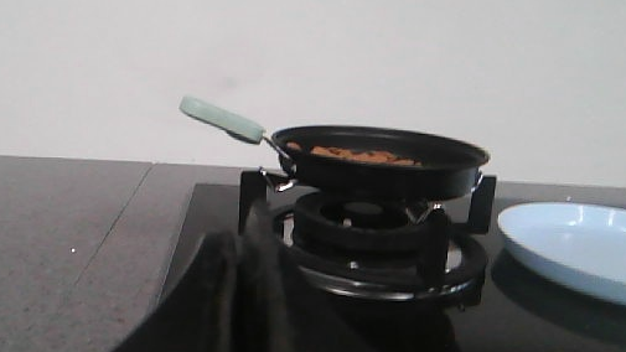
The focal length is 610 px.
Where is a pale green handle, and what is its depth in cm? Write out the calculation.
Location: (222, 119)
Opposite edges: (181, 100), (264, 139)
Span in pixels = sqrt((264 - 181)**2 + (139 - 100)**2) = 92 px
Real span ~ 6.6 cm
Depth = focal length * real span / span in pixels = 610 * 6.6 / 92 = 43.8 cm
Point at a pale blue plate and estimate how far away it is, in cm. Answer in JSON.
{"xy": [575, 247], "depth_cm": 51.0}
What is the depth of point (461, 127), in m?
0.754
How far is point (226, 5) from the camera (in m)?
0.722
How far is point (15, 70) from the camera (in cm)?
74.0
